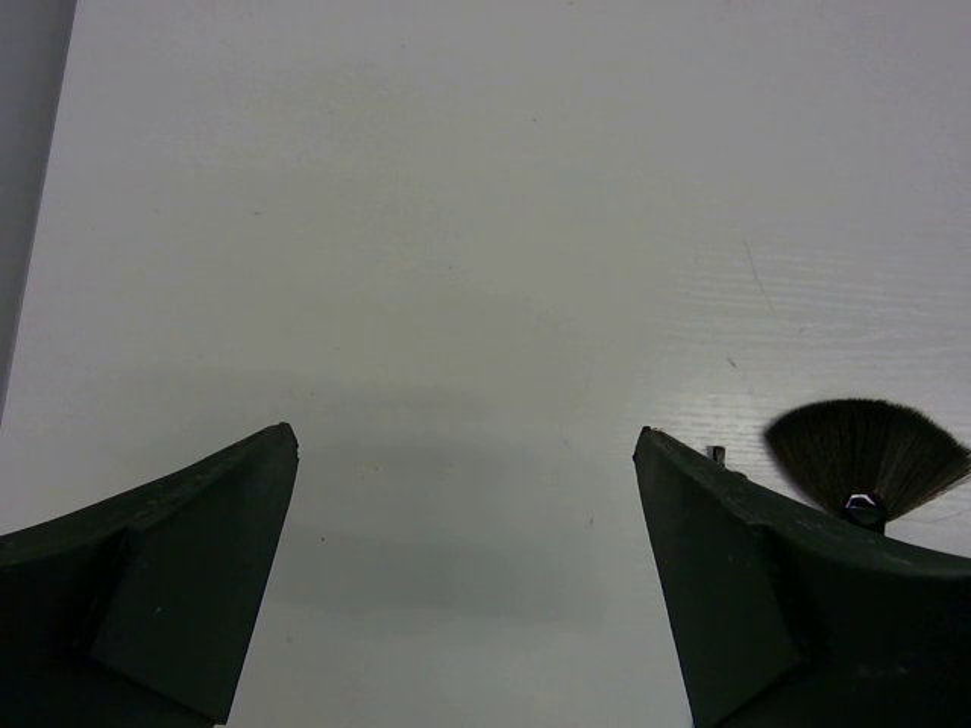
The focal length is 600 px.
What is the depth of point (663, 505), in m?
0.127
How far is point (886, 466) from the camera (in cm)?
24.0
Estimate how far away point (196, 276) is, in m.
0.302
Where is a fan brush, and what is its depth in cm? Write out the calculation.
Pixel: (868, 458)
Edge pixels: (803, 492), (923, 416)
Size in pixels = √((923 − 803)² + (492 − 416)²) = 142 px
Actual size ≈ 5.9 cm
Depth = focal length × actual size / size in pixels = 600 × 5.9 / 142 = 24.9 cm
